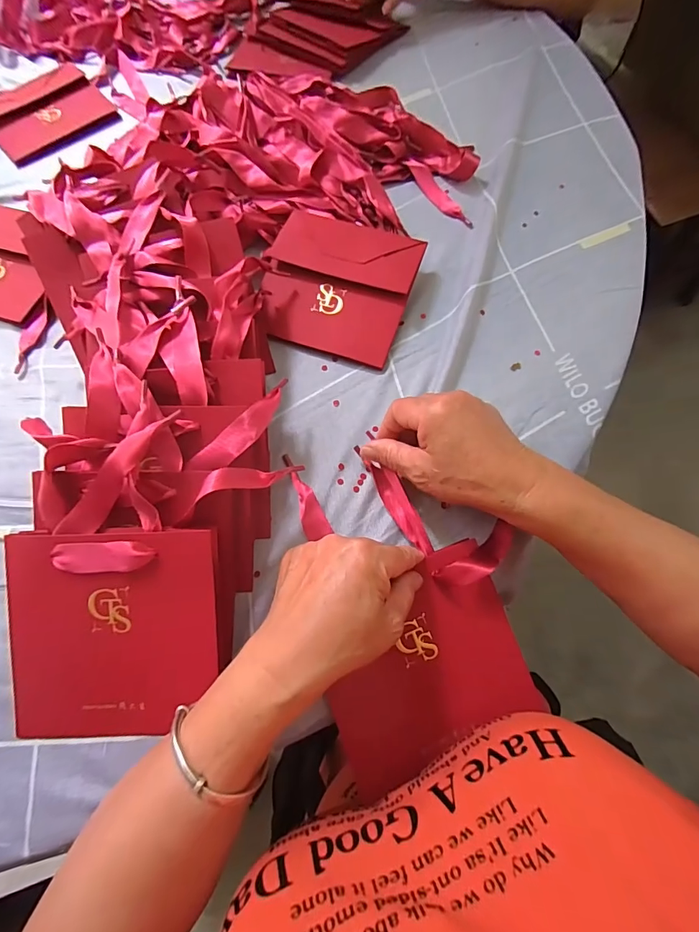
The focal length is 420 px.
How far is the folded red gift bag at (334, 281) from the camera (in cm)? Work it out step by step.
Edge pixels: (265, 257), (407, 301)
Physical size ≈ 14.0 cm
Size in pixels = √((407 − 265)² + (301 − 257)²) = 149 px
Depth = focal length × physical size / size in pixels = 420 × 14.0 / 149 = 39.5 cm
